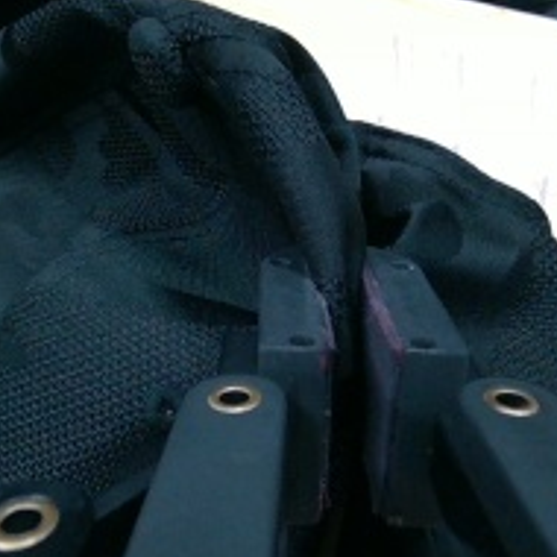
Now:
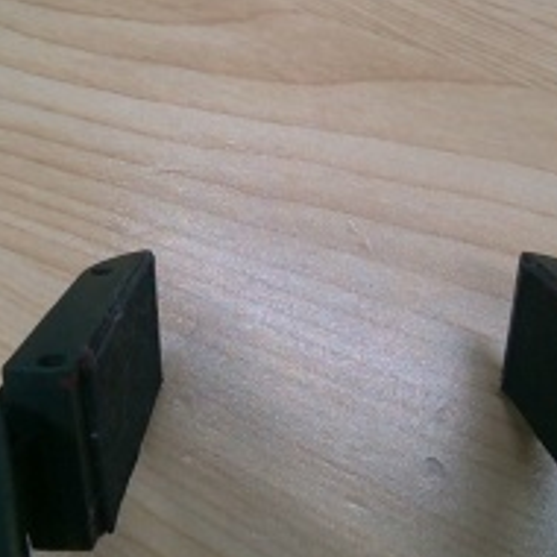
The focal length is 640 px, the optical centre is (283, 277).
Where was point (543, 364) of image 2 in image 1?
on the gripper
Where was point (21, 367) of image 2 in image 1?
on the gripper
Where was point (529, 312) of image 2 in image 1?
on the gripper
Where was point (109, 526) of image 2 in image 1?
on the gripper
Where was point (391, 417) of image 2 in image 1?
out of view
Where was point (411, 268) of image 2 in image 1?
out of view
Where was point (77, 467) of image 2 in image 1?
on the gripper
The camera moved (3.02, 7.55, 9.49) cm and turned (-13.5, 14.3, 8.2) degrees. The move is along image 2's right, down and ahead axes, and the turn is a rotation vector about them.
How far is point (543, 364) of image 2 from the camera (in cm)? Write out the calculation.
Match in image 1: it moves with the camera, so can't triangulate
Depth by eye ≈ 8.3 cm
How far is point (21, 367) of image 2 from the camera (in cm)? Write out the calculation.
Match in image 1: it moves with the camera, so can't triangulate
Depth by eye ≈ 6.2 cm
